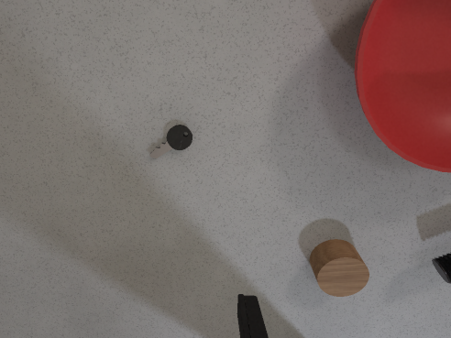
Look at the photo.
### In the wrist camera image, what side-to-side and up-down translation aligns the tool tip with the key at (174,141), in m? Answer in a sentence.
Getting the TCP in line with the key at (174,141) takes 0.018 m right and 0.004 m up.

### How far must the arm move sideways so the gripper is aligned with the cylinder at (338,267), in m? Answer in a sentence.
To line the gripper up with the cylinder at (338,267), it needs to move 0.152 m right.

### tcp to the key at (174,141) along the approach axis, how far
Report lengths in m. Answer in a sentence.
The remaining forward travel before the fingers are even with the key at (174,141) is 0.143 m.

### Check whether pixel (195,150) sits less than 0.3 m away from the jaw tips.
Yes

### Along the tool's pointing axis, how far past the tip is the cylinder at (338,267), in m? Answer in a sentence.
Measured along the approach axis, the fingertips are short of the cylinder at (338,267) by 0.117 m.

